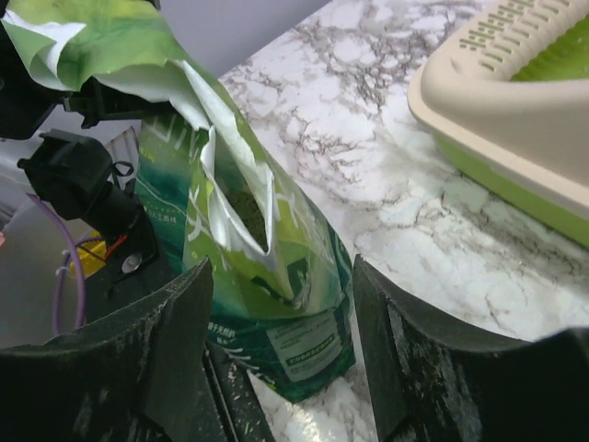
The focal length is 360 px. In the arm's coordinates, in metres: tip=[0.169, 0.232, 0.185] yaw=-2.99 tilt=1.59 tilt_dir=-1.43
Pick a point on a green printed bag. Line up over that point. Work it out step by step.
Green printed bag: at (219, 200)
Going straight down, the gripper lands at: (282, 270)
Error right in the image: about -0.013 m
Error up in the image: about 0.015 m
Image right, in the arm's axes = (cos(yaw), sin(yaw)) = (cos(-2.99), sin(-2.99)) = (-0.989, -0.151)
Image up, in the arm's axes = (-sin(yaw), cos(yaw)) = (0.151, -0.989)
Move = error right * image right + error up * image up = -0.013 * (-0.989, -0.151) + 0.015 * (0.151, -0.989) = (0.015, -0.013) m
Target = tip + move = (0.169, 0.232) + (0.015, -0.013) = (0.184, 0.219) m
Distance to move = sqrt(0.015^2 + (-0.013)^2) = 0.01985 m
Lined up already (within 0.02 m)? 0.01985 < 0.02, so yes
